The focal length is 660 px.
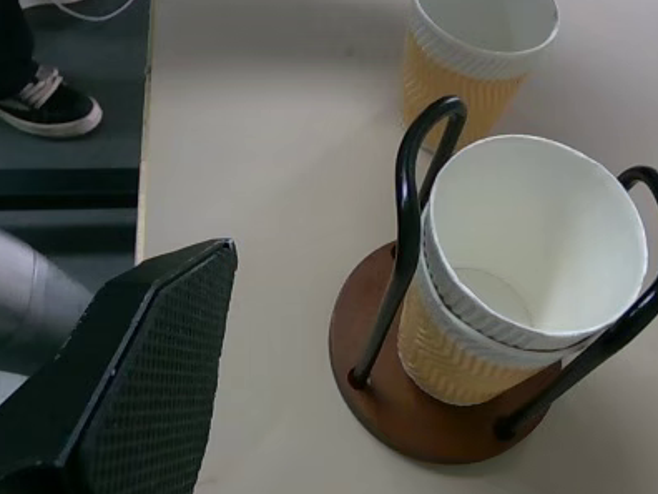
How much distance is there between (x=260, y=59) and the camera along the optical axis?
366 millimetres

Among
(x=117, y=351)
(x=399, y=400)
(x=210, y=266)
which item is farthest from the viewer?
(x=399, y=400)

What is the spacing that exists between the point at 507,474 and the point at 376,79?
22.0cm

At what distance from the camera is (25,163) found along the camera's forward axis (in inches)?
48.53

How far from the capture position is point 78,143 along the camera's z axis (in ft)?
4.17

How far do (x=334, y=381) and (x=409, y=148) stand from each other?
0.431 feet

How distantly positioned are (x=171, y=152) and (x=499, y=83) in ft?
0.53

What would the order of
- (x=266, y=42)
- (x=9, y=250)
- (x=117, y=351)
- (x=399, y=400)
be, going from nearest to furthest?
(x=117, y=351)
(x=399, y=400)
(x=266, y=42)
(x=9, y=250)

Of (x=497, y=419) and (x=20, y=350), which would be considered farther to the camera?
(x=20, y=350)

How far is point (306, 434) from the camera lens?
0.905 ft

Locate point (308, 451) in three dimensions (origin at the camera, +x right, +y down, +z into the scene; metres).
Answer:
(-0.008, 0.082, 0.273)

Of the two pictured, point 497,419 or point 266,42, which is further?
point 266,42

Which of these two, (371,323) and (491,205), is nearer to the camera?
(491,205)

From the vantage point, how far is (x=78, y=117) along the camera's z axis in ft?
4.05

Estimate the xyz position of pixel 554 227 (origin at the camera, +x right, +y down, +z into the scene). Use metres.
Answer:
(0.084, -0.007, 0.239)

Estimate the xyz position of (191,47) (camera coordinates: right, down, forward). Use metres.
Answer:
(-0.076, -0.111, 0.364)

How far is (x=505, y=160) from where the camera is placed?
8.79 inches

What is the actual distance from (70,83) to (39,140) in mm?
145

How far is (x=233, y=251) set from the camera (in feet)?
0.35

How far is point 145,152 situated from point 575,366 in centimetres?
22.4

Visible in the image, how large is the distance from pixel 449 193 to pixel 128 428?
6.64 inches

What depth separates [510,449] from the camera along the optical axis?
28.0cm

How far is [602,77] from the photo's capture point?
0.40m
